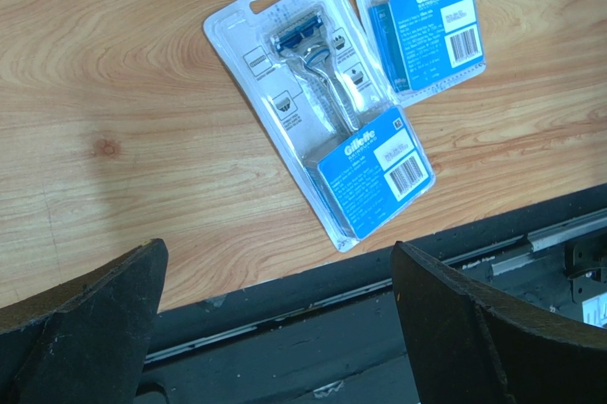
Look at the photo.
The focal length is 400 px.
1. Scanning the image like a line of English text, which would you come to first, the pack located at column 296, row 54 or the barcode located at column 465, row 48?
the pack
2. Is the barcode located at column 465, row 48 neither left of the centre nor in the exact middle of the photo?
yes
